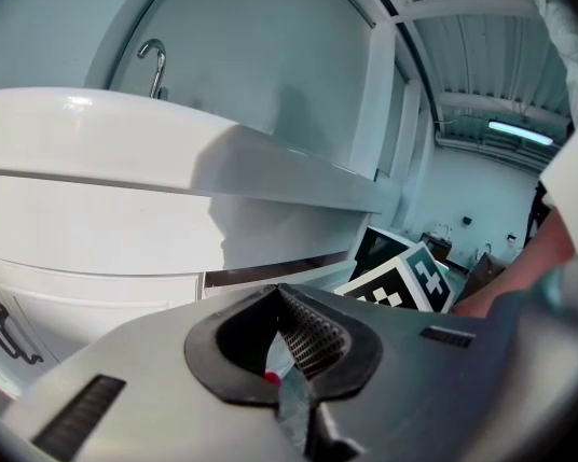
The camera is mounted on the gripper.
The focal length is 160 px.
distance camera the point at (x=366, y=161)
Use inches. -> Roughly 42.9 in.
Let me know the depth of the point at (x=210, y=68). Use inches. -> Roughly 16.3 in.
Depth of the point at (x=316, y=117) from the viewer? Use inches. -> Roughly 32.2 in.
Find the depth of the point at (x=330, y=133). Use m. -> Roughly 0.930 m.
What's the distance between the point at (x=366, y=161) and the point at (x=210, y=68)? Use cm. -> Roughly 112.5 cm.
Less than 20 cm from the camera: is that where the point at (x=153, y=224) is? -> Yes.
